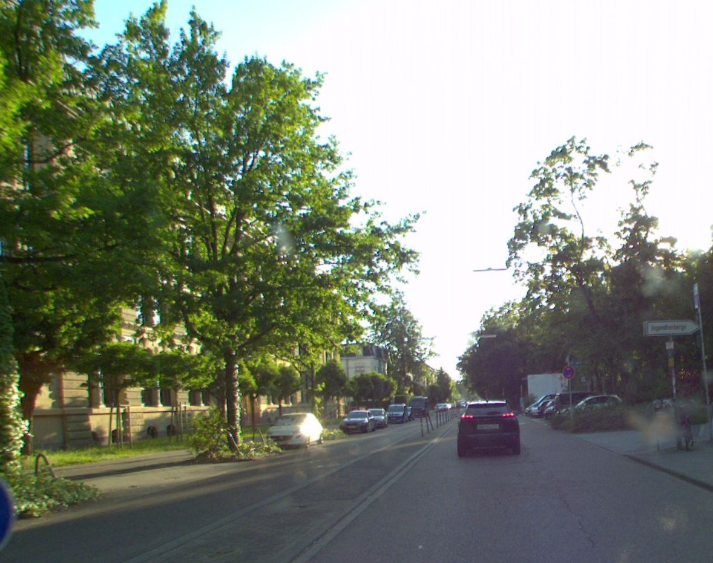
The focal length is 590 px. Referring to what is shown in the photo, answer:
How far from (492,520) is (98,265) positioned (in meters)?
10.2

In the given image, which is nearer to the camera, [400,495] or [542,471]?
[400,495]

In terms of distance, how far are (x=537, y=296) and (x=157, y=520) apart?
31782 mm

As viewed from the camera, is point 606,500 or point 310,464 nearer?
point 606,500

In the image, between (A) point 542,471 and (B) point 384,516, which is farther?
(A) point 542,471

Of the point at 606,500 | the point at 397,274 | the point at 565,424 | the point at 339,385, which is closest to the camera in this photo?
the point at 606,500

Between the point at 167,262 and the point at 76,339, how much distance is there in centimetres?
821

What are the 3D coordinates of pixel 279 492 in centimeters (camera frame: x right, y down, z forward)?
(-139, 385, 1114)

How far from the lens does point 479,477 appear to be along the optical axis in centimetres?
1090

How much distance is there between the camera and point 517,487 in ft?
30.5

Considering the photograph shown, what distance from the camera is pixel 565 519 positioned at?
650cm

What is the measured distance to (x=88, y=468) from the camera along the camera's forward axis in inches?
793

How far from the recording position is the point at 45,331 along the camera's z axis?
21.9m

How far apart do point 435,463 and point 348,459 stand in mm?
3895

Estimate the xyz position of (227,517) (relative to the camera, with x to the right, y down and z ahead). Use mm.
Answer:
(-1824, 3383, 8815)

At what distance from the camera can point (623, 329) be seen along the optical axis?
27284 millimetres

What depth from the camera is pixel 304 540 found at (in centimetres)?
651

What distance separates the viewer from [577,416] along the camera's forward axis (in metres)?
23.6

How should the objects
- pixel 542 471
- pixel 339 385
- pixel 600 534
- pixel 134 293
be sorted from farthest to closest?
pixel 339 385, pixel 134 293, pixel 542 471, pixel 600 534

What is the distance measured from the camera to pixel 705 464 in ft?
31.4

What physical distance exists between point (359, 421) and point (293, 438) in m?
12.7

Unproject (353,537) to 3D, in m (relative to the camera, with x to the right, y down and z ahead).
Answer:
(-0.05, 2.89, 6.63)

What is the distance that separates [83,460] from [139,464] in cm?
304
